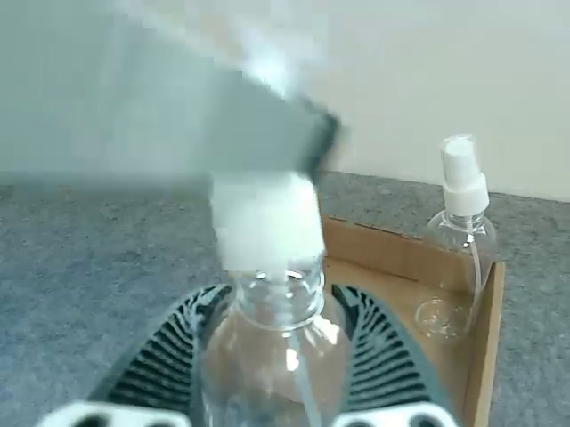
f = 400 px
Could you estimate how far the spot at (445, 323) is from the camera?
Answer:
Roughly 0.289 metres.
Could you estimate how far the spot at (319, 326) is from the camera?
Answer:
Roughly 0.103 metres.
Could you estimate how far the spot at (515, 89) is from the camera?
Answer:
Roughly 0.367 metres.
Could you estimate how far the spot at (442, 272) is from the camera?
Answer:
Roughly 0.307 metres.
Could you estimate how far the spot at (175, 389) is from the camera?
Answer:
Roughly 0.083 metres.
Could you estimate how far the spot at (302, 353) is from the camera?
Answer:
Roughly 0.101 metres.
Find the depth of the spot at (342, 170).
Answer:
Around 0.478 metres.
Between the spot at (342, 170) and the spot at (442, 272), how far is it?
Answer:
Straight line: 0.205 metres.
